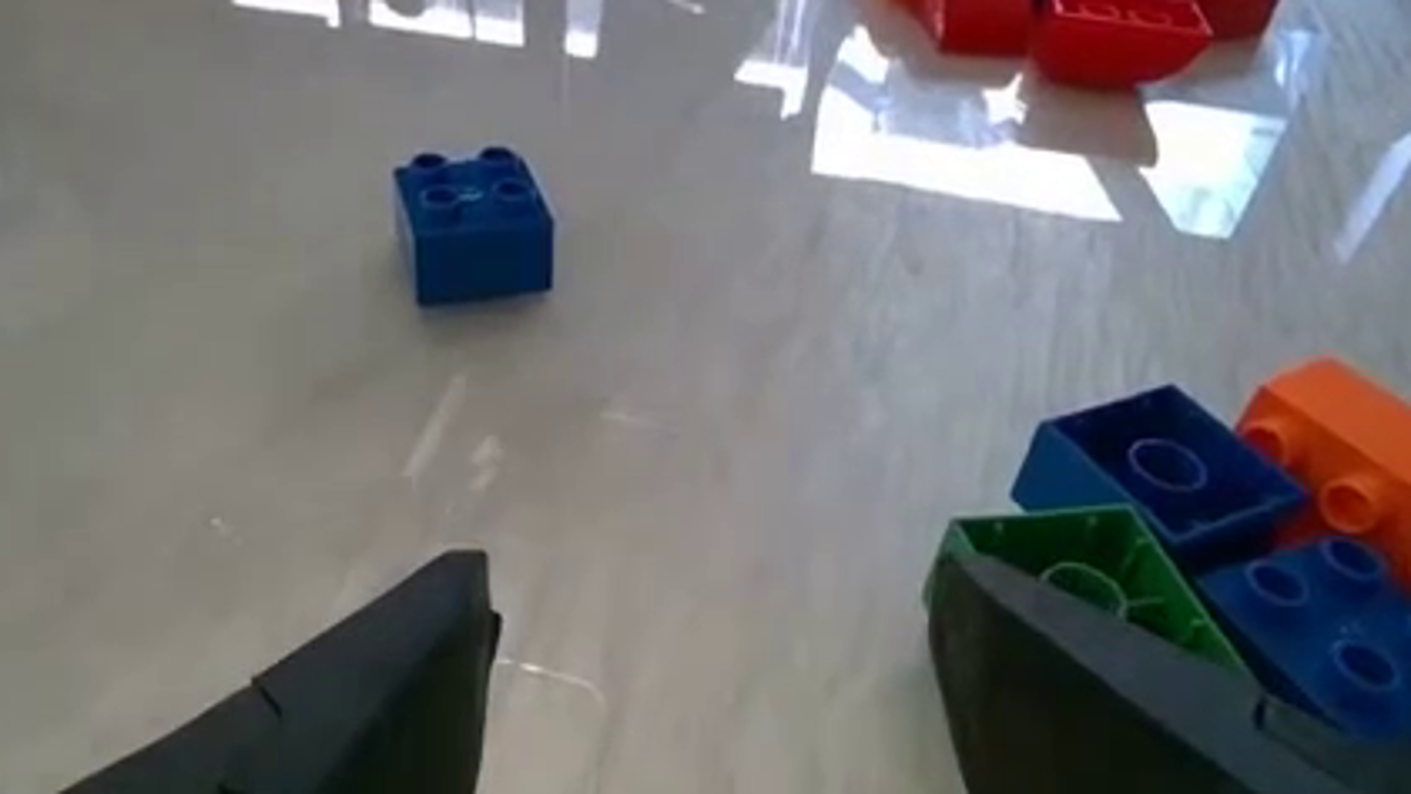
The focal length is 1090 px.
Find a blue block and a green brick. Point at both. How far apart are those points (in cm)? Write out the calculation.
Blue block: pixel (474, 209), depth ≈ 24.3 cm
Green brick: pixel (1090, 554), depth ≈ 17.2 cm
Offset in the image plane ≈ 12.6 cm
Depth offset = 24.3 − 17.2 = 7.1 cm
Total distance = √(offset in the image plane² + depth offset²) = √(12.6² + 7.1²) = 14.5 cm
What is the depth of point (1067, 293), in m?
0.265
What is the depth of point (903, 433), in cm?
22.2
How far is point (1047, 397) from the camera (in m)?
0.234
